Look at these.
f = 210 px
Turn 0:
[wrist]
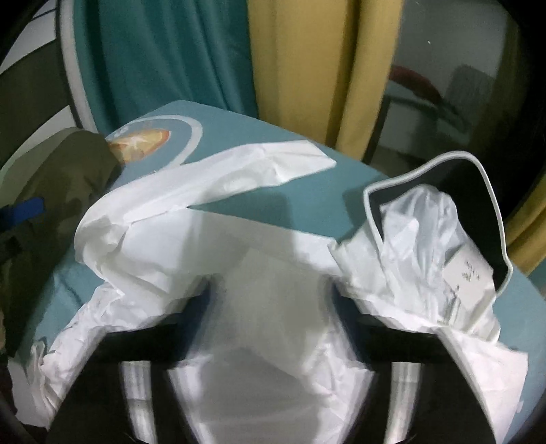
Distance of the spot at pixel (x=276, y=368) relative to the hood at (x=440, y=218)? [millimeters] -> 250 millimeters.
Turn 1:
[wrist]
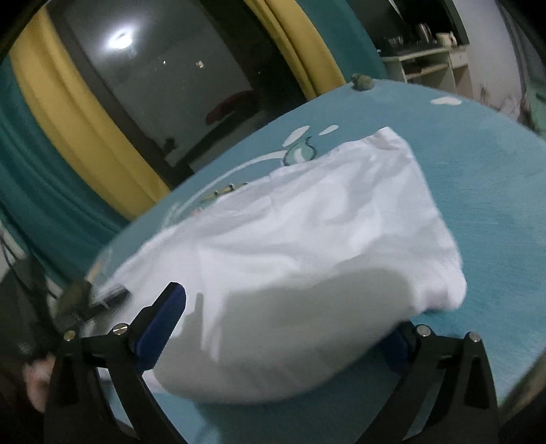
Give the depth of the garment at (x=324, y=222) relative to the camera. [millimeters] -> 140 millimeters.
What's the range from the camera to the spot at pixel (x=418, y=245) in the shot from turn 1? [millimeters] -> 94 millimeters.
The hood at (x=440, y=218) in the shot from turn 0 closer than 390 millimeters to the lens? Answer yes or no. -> Yes.
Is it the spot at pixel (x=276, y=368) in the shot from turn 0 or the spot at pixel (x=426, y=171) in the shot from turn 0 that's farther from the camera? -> The spot at pixel (x=426, y=171) in the shot from turn 0.
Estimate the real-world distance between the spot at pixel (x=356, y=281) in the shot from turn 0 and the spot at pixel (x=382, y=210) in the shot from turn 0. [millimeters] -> 82 millimeters.
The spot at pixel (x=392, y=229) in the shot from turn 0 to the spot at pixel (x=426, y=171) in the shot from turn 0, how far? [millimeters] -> 96 millimeters.
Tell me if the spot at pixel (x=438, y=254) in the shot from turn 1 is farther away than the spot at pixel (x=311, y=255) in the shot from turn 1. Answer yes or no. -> No.
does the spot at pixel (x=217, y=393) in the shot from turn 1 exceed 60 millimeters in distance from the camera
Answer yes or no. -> Yes.
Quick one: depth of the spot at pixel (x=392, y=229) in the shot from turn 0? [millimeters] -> 189 millimeters.
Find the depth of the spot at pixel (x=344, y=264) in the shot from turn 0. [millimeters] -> 191 millimeters.
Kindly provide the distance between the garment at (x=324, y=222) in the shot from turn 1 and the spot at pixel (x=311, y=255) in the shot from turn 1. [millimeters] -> 28 millimeters.
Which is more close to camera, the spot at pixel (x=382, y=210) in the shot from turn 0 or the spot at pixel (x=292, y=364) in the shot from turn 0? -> The spot at pixel (x=292, y=364) in the shot from turn 0.
